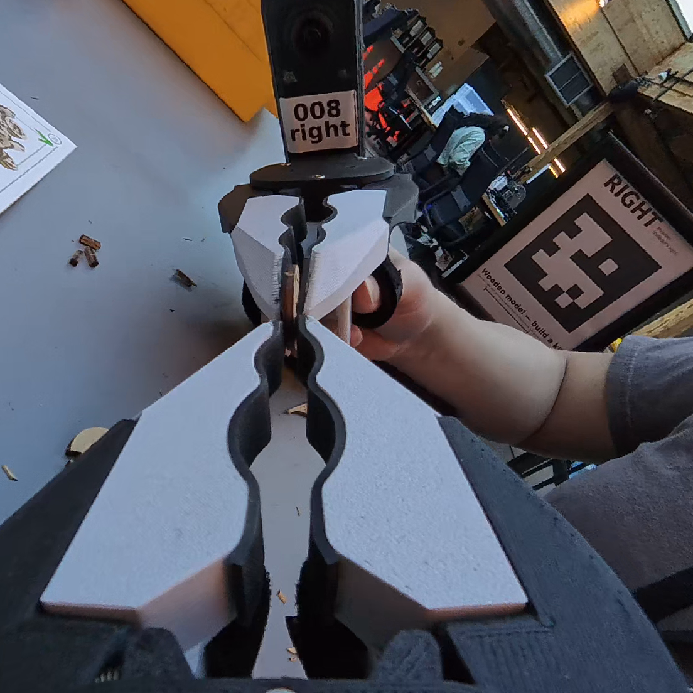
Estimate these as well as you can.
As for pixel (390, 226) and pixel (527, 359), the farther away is pixel (527, 359).
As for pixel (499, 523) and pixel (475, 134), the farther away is pixel (475, 134).
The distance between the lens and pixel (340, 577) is 0.07 m.
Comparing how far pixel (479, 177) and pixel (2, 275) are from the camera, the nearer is pixel (2, 275).
